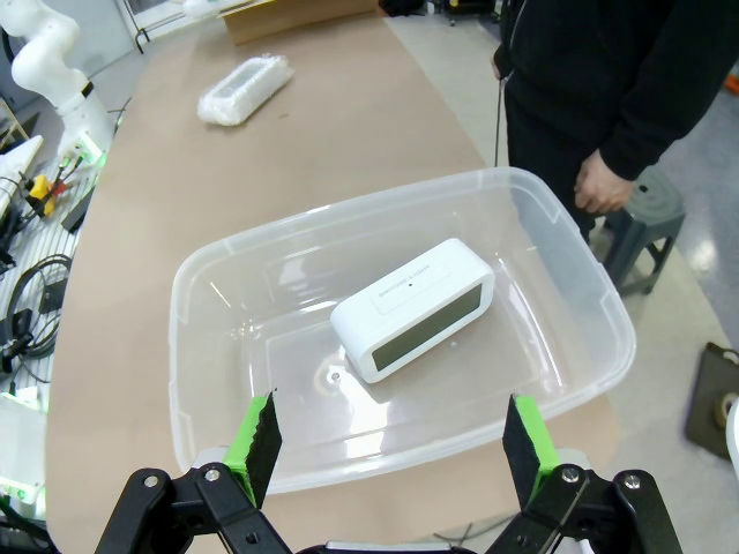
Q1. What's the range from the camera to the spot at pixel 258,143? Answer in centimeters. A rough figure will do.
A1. 58 centimeters

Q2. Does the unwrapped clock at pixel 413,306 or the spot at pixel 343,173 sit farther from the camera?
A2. the spot at pixel 343,173

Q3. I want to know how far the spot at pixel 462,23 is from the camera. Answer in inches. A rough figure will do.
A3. 99 inches

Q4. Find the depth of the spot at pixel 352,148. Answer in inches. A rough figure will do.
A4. 21 inches

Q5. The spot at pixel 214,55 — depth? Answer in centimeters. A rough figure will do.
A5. 82 centimeters

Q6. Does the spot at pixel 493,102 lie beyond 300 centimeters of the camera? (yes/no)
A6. no

